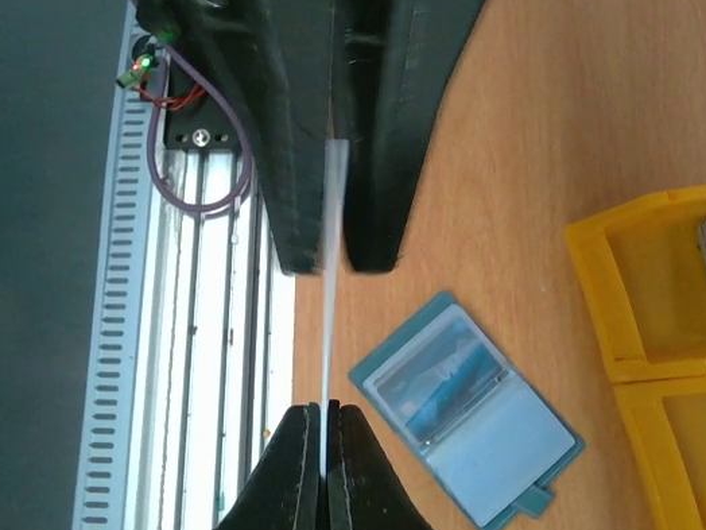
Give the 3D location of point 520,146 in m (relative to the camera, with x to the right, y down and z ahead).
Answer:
(0.142, -0.101, 0.457)

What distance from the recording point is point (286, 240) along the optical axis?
0.326 feet

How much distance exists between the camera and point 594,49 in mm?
472

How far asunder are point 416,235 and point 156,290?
22.2 centimetres

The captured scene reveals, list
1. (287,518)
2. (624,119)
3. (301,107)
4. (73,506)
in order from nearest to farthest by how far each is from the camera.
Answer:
(287,518) → (301,107) → (73,506) → (624,119)

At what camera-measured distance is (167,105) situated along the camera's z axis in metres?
0.447

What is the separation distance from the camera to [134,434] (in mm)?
414

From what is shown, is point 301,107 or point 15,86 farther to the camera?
point 15,86

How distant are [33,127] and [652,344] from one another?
21.93 inches

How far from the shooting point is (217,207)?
0.438 m

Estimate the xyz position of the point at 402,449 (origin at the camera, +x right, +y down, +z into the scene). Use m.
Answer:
(0.037, 0.141, 0.414)

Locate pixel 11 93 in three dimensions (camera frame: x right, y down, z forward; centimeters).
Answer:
(-31.8, -15.9, 46.5)

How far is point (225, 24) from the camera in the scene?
0.107 metres

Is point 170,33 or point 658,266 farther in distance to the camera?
point 658,266

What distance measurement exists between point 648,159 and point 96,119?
48.2 cm

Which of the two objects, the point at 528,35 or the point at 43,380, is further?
the point at 528,35

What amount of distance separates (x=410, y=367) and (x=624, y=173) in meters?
0.243

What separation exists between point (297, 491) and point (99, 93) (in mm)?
494

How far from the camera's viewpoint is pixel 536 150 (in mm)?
456

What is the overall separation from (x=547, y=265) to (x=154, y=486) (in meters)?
0.358

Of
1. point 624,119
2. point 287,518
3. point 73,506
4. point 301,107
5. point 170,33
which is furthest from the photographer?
point 624,119

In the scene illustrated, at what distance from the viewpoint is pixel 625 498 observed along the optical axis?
16.11 inches

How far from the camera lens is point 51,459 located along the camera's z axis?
411mm
